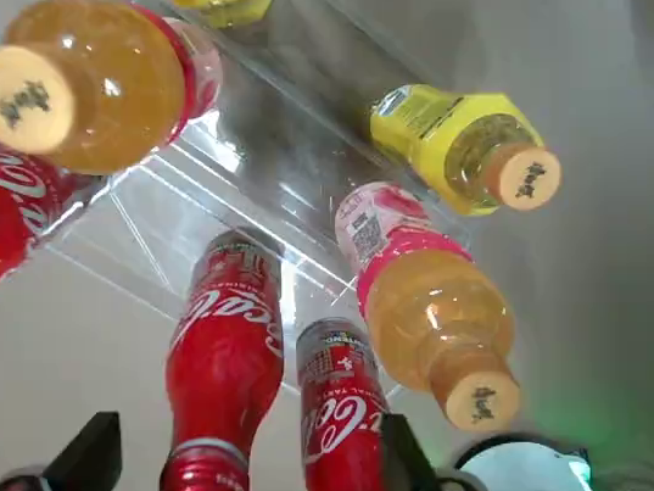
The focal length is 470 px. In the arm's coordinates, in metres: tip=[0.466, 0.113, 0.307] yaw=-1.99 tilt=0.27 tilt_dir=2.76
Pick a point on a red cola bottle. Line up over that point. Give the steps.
Red cola bottle: at (225, 366)
Spot straight below the gripper: (258, 360)
Gap right in the picture ≈ -0.012 m
Gap up in the picture ≈ 0.001 m
Picture right, in the arm's axes = (cos(yaw), sin(yaw)) = (cos(-1.99), sin(-1.99)) = (-0.407, -0.913)
Picture up, in the arm's axes = (-sin(yaw), cos(yaw)) = (0.913, -0.407)
Move = gap right · picture right + gap up · picture up = -0.012 · (-0.407, -0.913) + 0.001 · (0.913, -0.407) = (0.006, 0.011) m
New position = tip + move = (0.466, 0.113) + (0.006, 0.011) = (0.472, 0.124) m
Distance to move = √(0.006² + 0.011²) = 0.013 m
Already lined up (within 0.02 m)? 0.013 < 0.02, so yes
